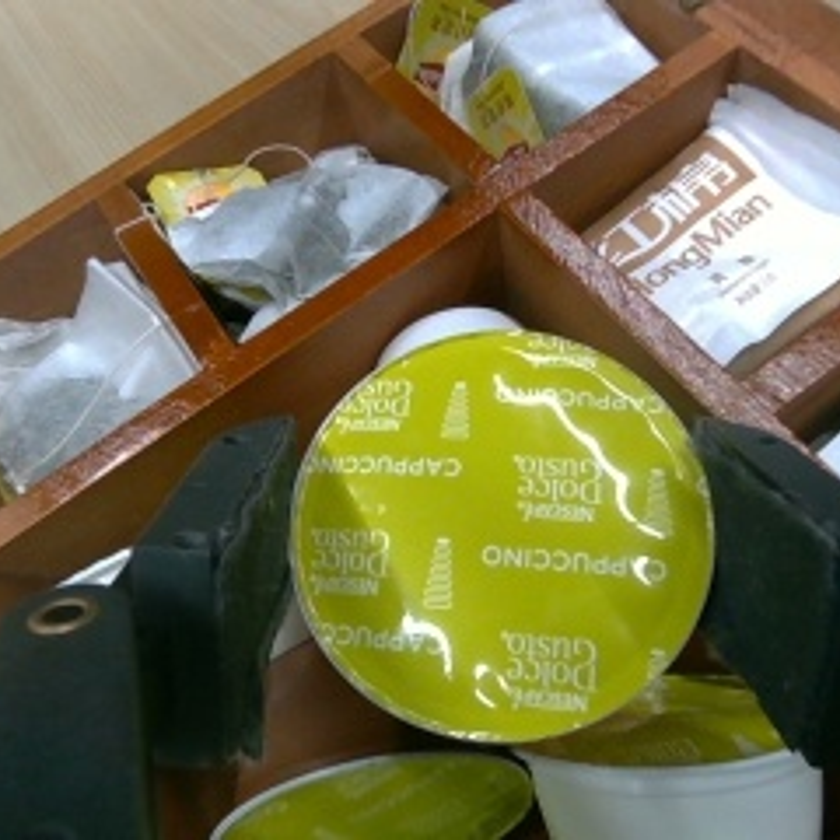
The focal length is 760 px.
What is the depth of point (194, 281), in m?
0.156
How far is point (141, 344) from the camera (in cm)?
15.9
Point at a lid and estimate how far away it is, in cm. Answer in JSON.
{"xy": [502, 533], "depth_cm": 8.0}
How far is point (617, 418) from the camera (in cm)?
8.4
